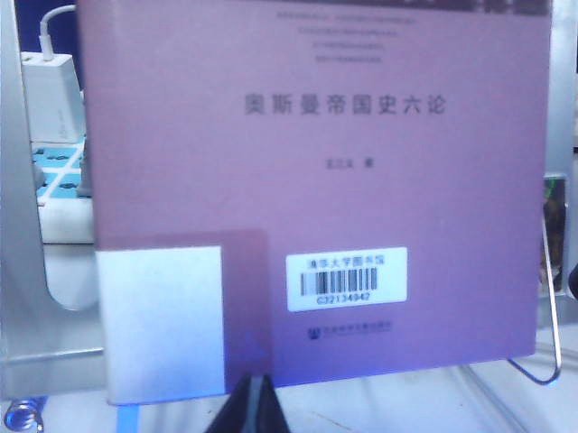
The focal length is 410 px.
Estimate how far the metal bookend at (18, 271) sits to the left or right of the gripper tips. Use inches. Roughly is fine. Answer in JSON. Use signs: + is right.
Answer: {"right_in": -4}
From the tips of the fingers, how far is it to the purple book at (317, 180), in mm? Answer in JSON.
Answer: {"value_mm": 61}
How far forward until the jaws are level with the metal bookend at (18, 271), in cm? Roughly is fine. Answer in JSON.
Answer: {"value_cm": 7}
